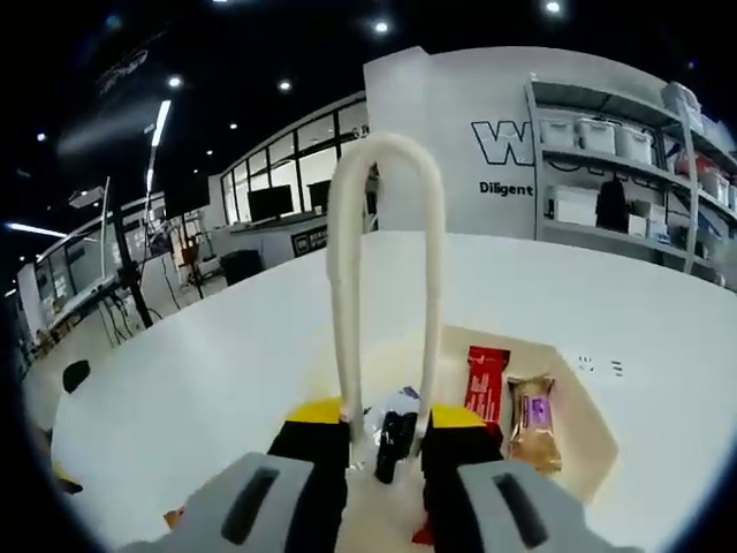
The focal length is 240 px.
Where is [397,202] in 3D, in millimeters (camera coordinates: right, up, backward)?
(171, 893, -2336)

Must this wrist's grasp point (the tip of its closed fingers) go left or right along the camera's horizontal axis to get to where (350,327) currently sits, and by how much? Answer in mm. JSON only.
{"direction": "left", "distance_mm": 19}

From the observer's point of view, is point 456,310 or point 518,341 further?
point 456,310

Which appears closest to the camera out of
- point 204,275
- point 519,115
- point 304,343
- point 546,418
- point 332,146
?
point 546,418

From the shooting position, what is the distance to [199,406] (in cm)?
16.9

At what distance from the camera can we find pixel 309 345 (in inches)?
10.48

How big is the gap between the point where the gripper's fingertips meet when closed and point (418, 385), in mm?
59

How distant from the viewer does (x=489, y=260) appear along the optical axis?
486 millimetres

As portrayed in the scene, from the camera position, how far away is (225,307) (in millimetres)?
392

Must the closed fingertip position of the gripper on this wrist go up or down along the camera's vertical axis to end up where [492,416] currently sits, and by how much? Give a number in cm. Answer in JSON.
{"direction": "down", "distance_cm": 2.7}

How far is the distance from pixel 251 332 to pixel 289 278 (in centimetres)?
22.2

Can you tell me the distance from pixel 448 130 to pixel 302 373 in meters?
2.42

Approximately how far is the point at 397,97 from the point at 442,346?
257.3cm

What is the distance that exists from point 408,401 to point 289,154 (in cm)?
442.2

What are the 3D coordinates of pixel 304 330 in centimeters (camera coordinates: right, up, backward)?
(-9.8, -5.1, -29.7)

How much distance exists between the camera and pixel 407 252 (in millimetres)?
596

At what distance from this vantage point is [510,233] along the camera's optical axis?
2.01 metres

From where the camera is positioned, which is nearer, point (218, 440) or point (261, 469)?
point (261, 469)

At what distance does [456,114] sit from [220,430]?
101.09 inches

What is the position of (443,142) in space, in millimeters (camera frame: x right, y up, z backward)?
(605, 1426, -1963)

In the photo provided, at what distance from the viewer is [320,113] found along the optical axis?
290.5 centimetres

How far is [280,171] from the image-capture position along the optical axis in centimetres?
374.5

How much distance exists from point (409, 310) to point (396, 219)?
2232 millimetres

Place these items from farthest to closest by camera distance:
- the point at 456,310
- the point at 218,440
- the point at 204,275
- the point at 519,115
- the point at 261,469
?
1. the point at 204,275
2. the point at 519,115
3. the point at 456,310
4. the point at 218,440
5. the point at 261,469

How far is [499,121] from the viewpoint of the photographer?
5.313 feet

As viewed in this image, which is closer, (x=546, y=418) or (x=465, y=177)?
(x=546, y=418)

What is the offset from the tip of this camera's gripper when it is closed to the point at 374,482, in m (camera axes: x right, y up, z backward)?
(-0.015, -0.057, 0.018)
